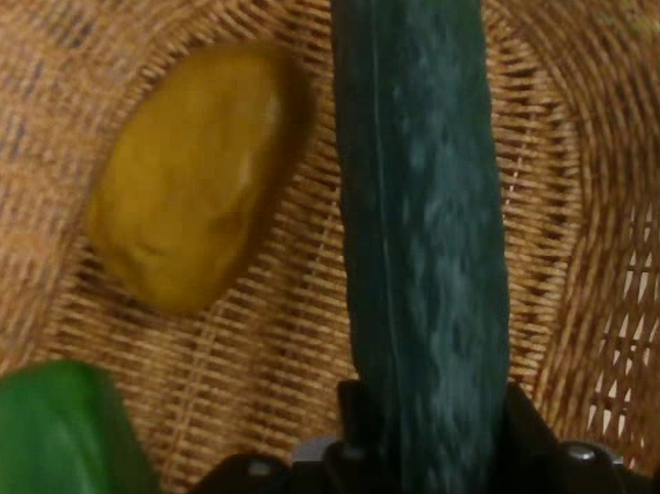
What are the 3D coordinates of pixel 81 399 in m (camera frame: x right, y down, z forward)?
(-0.074, 0.046, 0.246)

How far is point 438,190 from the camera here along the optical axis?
5.93 inches

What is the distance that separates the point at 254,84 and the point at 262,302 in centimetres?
8.1

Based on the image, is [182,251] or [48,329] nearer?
[182,251]

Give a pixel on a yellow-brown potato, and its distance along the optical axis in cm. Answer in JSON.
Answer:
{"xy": [196, 174], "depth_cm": 26.1}

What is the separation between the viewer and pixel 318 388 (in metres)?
0.294

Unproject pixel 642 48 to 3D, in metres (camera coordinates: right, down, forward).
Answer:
(0.099, -0.063, 0.274)

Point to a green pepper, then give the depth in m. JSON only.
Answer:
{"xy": [22, 485], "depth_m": 0.230}

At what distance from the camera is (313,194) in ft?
1.001

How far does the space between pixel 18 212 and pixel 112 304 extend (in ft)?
0.155

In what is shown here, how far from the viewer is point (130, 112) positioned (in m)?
0.319

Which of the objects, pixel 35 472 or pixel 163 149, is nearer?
pixel 35 472

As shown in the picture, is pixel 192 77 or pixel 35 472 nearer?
pixel 35 472

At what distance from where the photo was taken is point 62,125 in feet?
1.018

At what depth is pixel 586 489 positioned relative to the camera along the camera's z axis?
4.71 inches

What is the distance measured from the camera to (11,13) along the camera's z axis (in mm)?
293

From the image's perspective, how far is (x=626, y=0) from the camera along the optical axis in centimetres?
27.4

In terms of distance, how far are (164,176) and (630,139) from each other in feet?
0.498
